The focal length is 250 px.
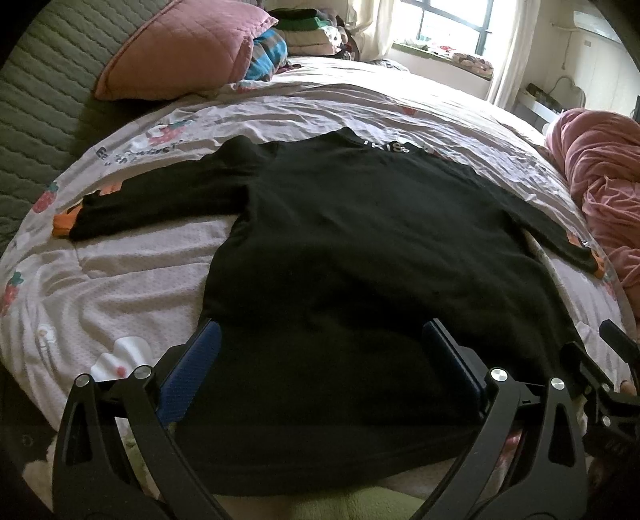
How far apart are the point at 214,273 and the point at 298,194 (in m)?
0.14

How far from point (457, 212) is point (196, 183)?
0.36 meters

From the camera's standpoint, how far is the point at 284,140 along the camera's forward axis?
0.40m

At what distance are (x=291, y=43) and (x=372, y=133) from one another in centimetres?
150.5

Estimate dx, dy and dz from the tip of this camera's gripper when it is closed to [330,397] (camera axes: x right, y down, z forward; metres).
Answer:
(0.007, 0.059, 0.013)

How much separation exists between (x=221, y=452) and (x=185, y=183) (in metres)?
0.30

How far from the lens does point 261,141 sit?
0.38 metres

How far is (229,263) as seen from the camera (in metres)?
0.20

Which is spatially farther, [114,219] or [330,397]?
[114,219]

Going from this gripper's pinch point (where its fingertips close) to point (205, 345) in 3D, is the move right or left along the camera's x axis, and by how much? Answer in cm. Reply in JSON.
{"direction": "left", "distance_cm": 4.9}

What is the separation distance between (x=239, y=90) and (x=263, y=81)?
85 mm

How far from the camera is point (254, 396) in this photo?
0.14m

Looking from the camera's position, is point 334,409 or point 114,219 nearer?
point 334,409

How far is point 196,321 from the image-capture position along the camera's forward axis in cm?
17.4

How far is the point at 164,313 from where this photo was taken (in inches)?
6.76

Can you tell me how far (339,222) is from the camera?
259 millimetres

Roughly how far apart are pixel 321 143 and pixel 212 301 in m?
0.31

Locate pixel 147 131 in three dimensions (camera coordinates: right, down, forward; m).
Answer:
(-0.386, -0.277, 0.400)

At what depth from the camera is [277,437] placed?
12.2cm

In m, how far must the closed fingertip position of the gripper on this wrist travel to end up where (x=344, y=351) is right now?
0.05

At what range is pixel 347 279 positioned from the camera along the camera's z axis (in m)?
0.20

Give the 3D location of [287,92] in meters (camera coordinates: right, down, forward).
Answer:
(-0.084, -0.435, 0.552)

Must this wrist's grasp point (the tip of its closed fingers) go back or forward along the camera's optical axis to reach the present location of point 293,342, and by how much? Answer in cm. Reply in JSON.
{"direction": "forward", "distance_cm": 3.7}

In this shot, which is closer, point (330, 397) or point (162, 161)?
point (330, 397)

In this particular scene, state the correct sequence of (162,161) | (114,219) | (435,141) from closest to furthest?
(114,219) → (162,161) → (435,141)

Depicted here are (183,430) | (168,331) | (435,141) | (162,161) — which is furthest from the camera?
(435,141)

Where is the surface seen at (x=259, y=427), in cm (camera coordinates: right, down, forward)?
(-3.8, 10.9, 12.5)
